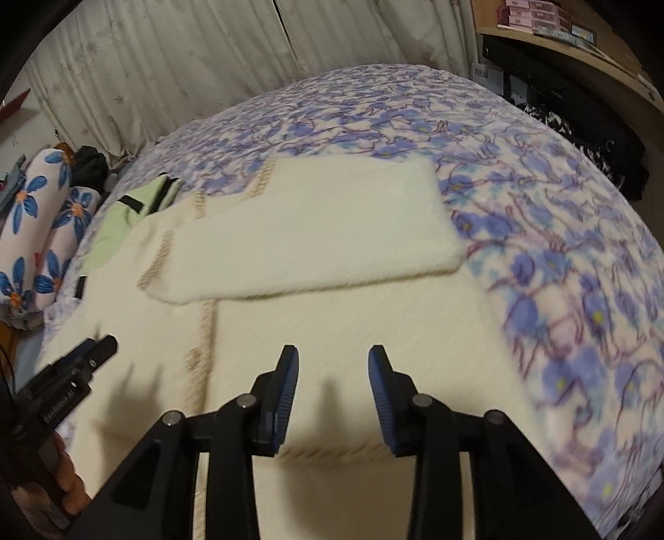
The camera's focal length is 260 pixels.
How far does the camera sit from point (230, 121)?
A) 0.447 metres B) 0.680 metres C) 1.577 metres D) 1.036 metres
B
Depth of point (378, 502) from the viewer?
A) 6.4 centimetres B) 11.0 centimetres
B
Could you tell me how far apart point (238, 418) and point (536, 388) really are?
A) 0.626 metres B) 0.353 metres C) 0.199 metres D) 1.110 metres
C
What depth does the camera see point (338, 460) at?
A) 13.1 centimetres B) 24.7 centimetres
A
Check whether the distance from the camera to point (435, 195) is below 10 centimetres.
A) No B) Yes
A
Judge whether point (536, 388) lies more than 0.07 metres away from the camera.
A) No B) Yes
B
